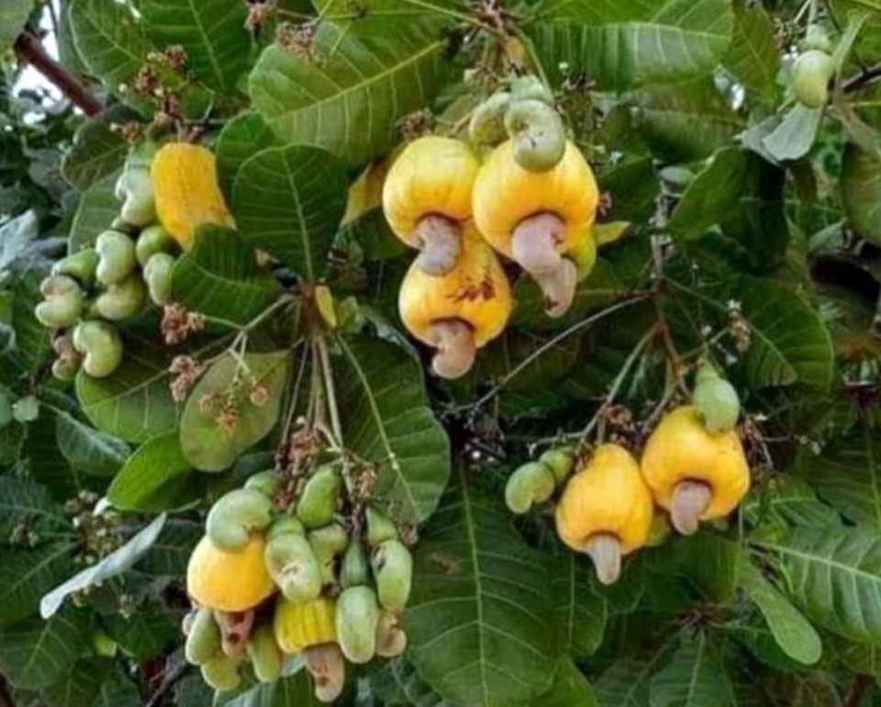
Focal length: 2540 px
The estimated depth of the green unripe nut at (357, 623) from the camera is 1.47 m.
The range from the camera to the green leaf at (349, 88) is 1.60 m.
The green leaf at (349, 88) and the green unripe nut at (357, 623) are 0.35 m apart.
